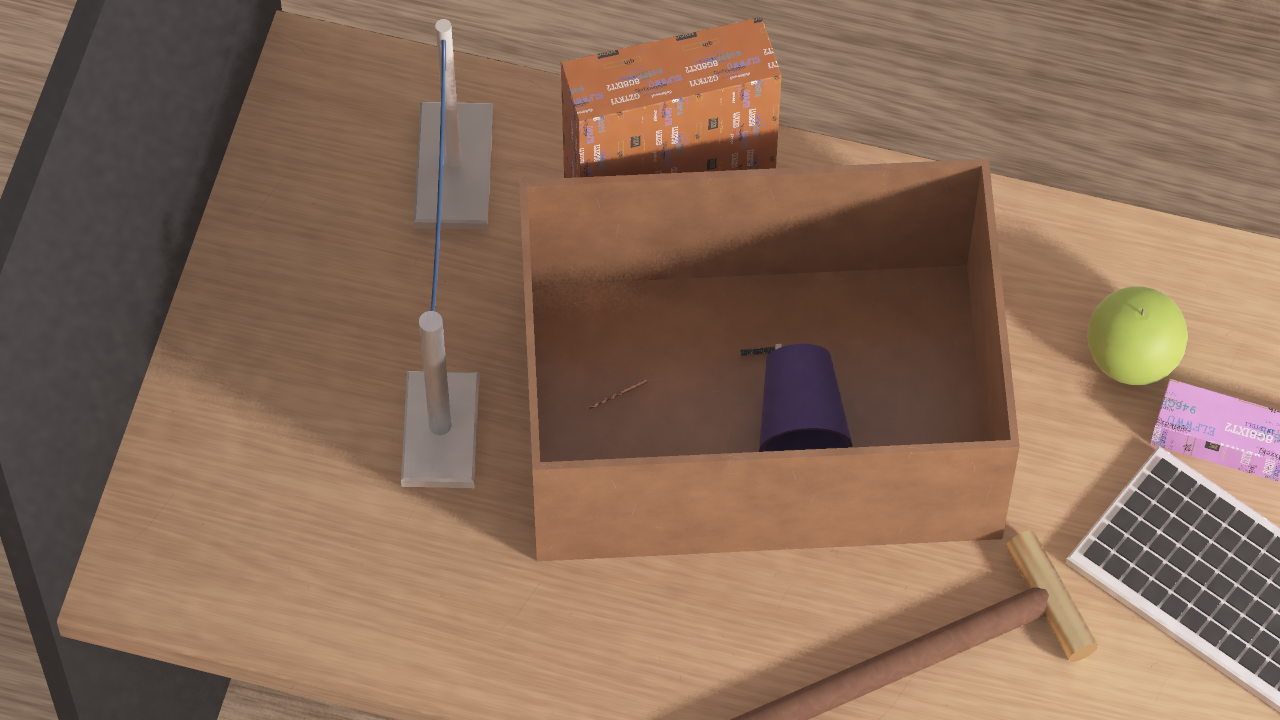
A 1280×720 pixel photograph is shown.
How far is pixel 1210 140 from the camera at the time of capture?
4401mm

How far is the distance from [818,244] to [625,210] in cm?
17.6

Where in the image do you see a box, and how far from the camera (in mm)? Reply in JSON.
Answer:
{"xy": [674, 105], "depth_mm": 3331}

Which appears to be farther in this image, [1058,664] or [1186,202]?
[1186,202]

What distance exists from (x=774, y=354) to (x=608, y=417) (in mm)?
150

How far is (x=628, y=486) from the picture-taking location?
327.0cm

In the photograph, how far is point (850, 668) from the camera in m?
3.319

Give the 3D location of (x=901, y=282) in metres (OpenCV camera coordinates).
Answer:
(0.220, -0.065, 3.502)

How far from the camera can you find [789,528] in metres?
3.355

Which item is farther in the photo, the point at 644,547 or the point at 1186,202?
the point at 1186,202

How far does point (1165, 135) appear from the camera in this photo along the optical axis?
14.447 ft

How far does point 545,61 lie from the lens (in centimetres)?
444.4

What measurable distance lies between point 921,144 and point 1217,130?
31.4 cm

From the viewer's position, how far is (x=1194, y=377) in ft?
11.365

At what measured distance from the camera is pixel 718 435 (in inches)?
135.24

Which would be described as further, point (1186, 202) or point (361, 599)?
point (1186, 202)

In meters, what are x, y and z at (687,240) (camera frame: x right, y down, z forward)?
(0.039, -0.099, 3.445)

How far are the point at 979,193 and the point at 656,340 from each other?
11.87 inches
